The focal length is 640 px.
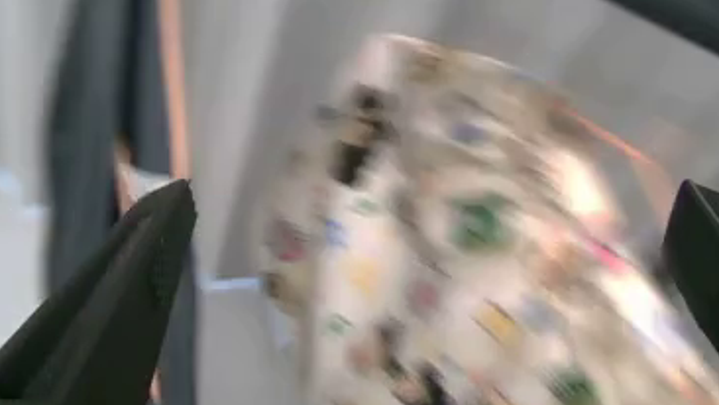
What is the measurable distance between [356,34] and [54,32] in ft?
1.671

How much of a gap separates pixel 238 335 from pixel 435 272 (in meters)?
1.001

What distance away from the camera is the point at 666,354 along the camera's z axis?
312 millimetres

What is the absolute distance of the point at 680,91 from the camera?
92.5cm

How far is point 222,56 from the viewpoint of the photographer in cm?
105.8

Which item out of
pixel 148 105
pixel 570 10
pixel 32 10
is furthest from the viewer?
pixel 32 10

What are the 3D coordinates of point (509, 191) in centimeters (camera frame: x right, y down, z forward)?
(8.7, -0.6, 36.6)

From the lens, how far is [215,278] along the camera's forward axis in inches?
55.03

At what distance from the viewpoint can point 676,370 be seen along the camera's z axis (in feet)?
1.009

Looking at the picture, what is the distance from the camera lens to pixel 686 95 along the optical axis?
0.928 meters

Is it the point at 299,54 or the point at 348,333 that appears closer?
the point at 348,333

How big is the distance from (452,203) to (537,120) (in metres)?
0.080

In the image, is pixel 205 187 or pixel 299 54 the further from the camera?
pixel 205 187

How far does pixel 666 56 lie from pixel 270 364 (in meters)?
0.935

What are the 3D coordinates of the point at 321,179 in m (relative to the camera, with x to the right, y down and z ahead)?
(-0.031, -0.018, 0.523)

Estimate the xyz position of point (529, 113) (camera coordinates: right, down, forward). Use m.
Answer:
(0.096, -0.050, 0.356)

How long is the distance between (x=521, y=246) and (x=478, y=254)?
1.30 inches

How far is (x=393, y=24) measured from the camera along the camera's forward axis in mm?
933

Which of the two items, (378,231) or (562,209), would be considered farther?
(378,231)

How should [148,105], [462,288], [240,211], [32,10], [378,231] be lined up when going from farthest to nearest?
[240,211]
[32,10]
[378,231]
[462,288]
[148,105]

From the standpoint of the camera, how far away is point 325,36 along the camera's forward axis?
98.2 centimetres

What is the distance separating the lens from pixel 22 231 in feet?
4.406

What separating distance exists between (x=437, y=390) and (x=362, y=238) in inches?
4.85
